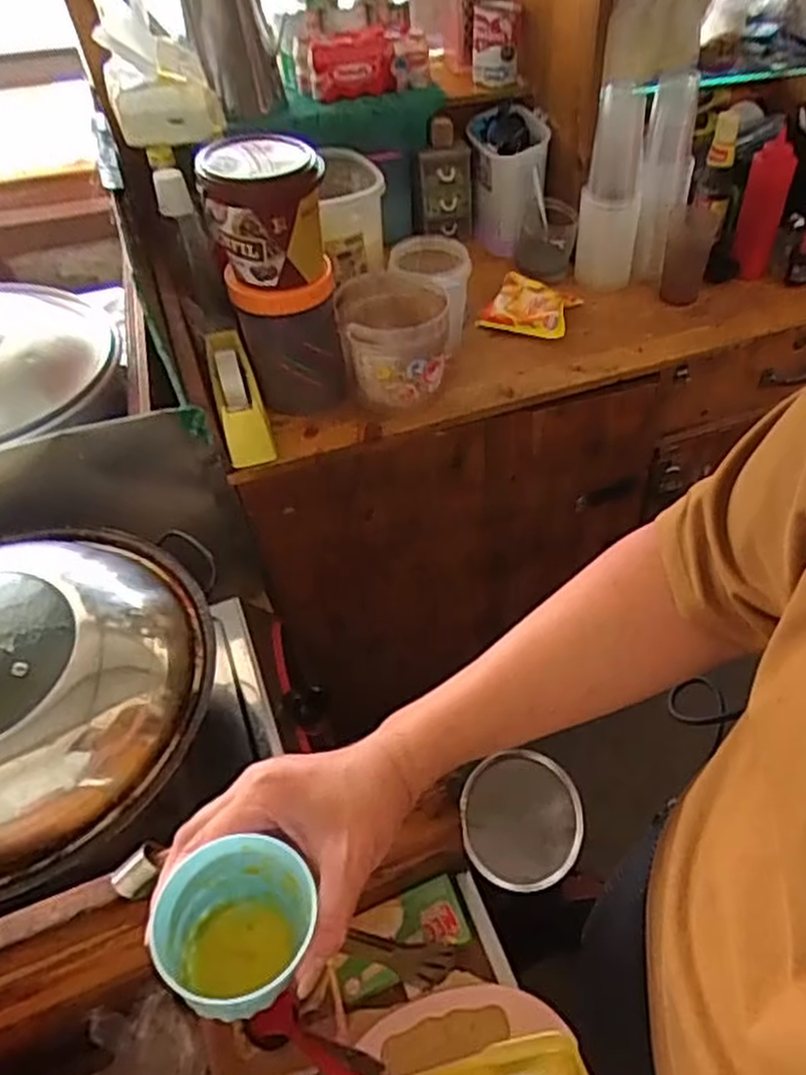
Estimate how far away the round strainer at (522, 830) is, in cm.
69.1
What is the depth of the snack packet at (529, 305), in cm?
116.4
